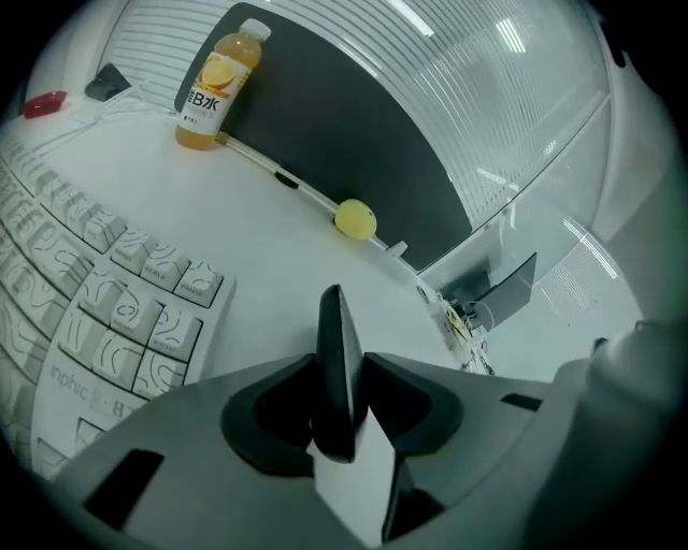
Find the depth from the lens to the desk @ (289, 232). 7.6 in
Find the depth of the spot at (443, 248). 18.4 in
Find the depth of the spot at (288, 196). 9.8 in
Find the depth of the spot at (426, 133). 9.8 in
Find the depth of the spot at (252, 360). 3.4 in
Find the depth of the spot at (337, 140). 9.5 in
